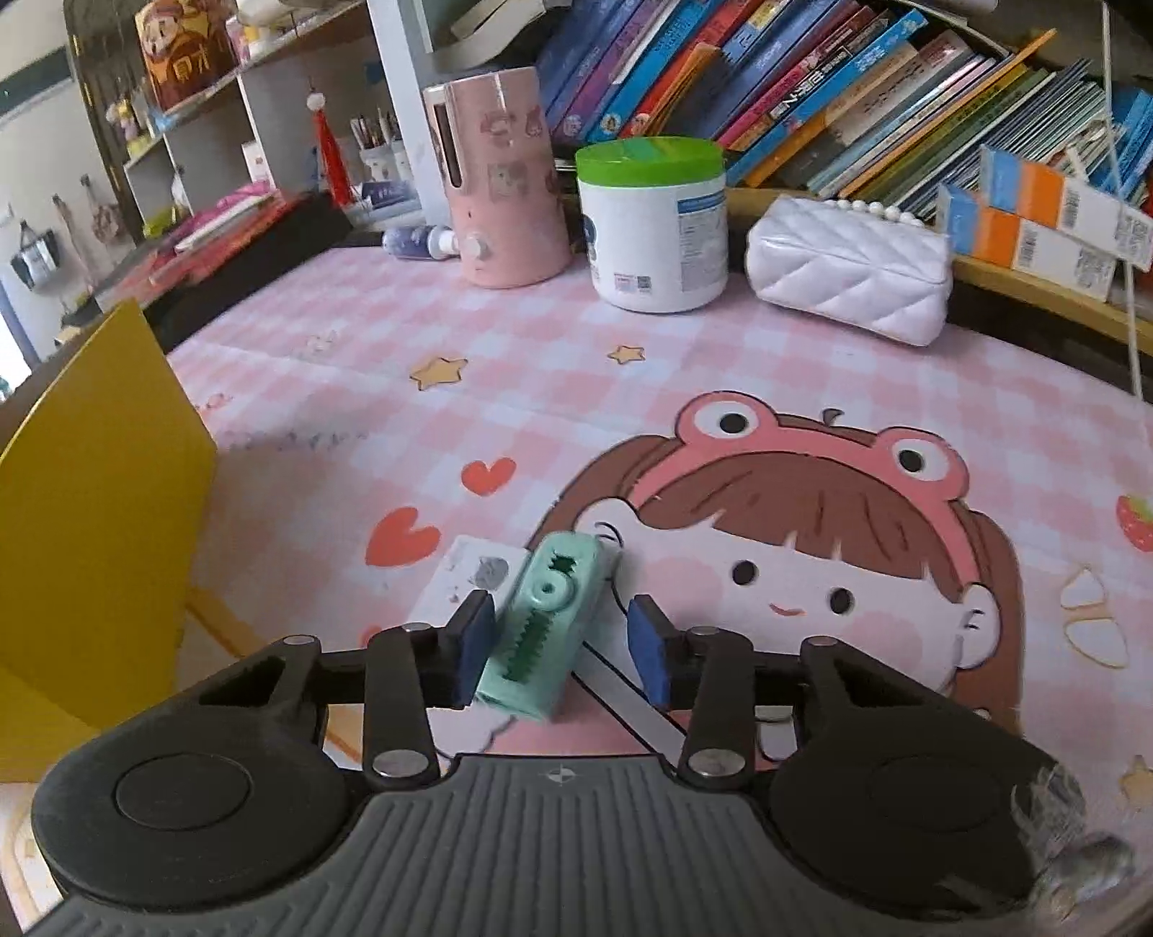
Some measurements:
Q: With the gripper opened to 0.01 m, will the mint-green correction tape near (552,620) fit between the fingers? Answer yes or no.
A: No
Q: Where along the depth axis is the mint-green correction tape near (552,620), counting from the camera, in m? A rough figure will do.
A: 0.16 m
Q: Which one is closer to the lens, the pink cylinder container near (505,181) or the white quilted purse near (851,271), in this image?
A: The white quilted purse
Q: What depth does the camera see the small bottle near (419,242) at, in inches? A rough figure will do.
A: 18 in
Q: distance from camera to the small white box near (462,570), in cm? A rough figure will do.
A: 18 cm
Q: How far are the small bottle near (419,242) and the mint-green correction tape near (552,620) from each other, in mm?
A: 403 mm
